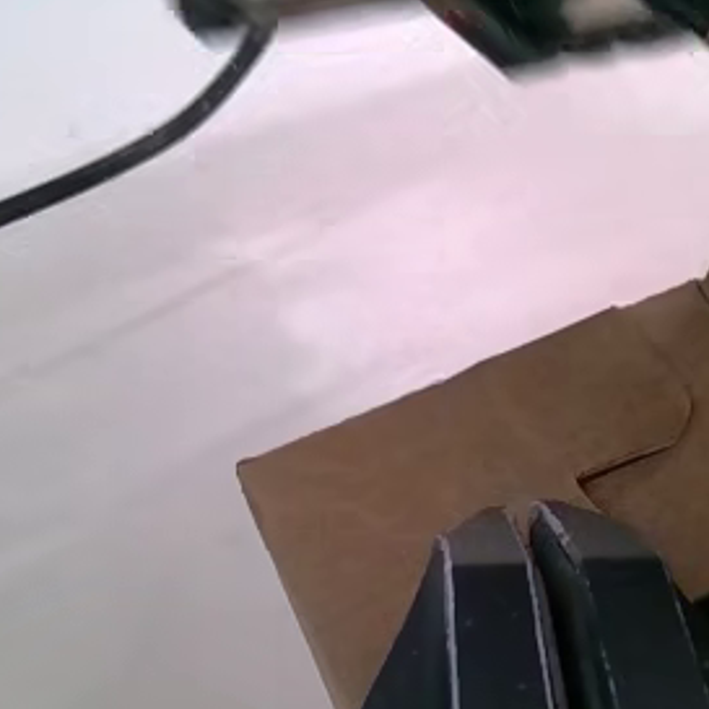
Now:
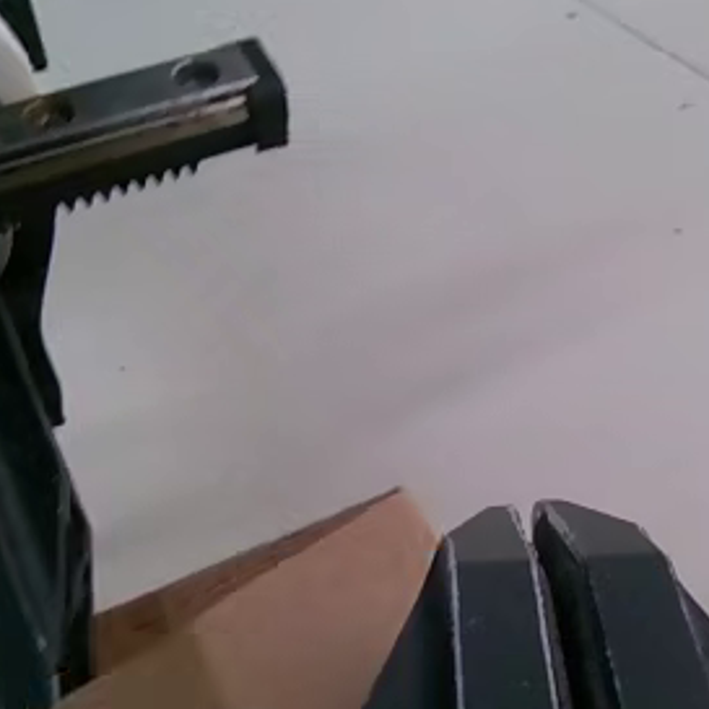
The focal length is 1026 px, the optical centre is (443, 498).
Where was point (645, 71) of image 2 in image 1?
out of view
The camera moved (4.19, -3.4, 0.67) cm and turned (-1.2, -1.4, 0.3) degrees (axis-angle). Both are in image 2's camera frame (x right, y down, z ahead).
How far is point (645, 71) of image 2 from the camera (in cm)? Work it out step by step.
Match in image 1: out of view, so can't triangulate
Depth by eye ~ 33.2 cm
